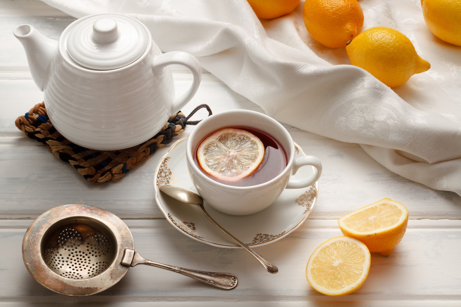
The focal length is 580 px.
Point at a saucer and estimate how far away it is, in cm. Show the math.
Pixel: (235, 225)
Endpoints: (156, 194), (304, 219)
Apparent span = √((304 - 156)² + (219 - 194)²) = 150 px
Physical span ≈ 13.2 cm
Depth = focal length · physical span / apparent span = 580 · 13.2 / 150 = 51.0 cm
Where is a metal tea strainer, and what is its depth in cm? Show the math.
Pixel: (91, 252)
Endpoints: (22, 241), (236, 278)
Apparent span = √((236 - 22)² + (278 - 241)²) = 217 px
Physical span ≈ 18.3 cm
Depth = focal length · physical span / apparent span = 580 · 18.3 / 217 = 48.9 cm
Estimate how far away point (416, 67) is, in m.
0.593
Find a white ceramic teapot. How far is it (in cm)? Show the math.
Pixel: (106, 80)
Endpoints: (15, 34), (183, 105)
Apparent span = √((183 - 15)² + (105 - 34)²) = 182 px
Physical span ≈ 16.1 cm
Depth = focal length · physical span / apparent span = 580 · 16.1 / 182 = 51.3 cm
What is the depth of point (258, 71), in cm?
62.6
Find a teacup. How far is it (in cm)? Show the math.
Pixel: (249, 193)
Endpoints: (186, 156), (319, 177)
Apparent span = √((319 - 186)² + (177 - 156)²) = 135 px
Physical span ≈ 11.4 cm
Depth = focal length · physical span / apparent span = 580 · 11.4 / 135 = 49.0 cm
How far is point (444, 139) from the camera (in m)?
0.558
